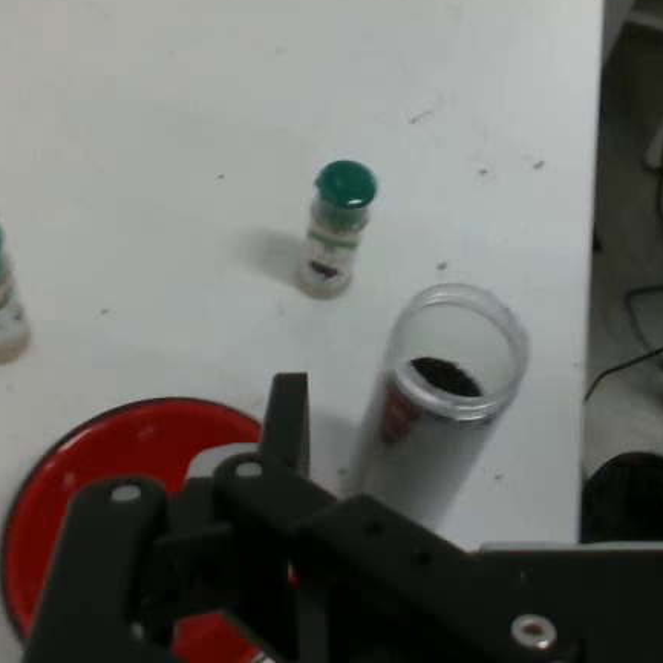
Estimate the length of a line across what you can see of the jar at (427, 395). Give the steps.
Physical span ≈ 5.7 cm
Edges: (380, 373), (493, 426)
Apparent span = √((493 − 380)² + (426 − 373)²) = 125 px
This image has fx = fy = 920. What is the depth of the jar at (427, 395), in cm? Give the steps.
Depth = focal length × physical span / apparent span = 920 × 5.7 / 125 = 42.0 cm
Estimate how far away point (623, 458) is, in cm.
103.5
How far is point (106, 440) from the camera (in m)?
0.49
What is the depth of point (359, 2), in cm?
80.3
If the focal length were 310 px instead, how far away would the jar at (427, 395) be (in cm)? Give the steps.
Depth = focal length × physical span / apparent span = 310 × 5.7 / 125 = 14.1 cm
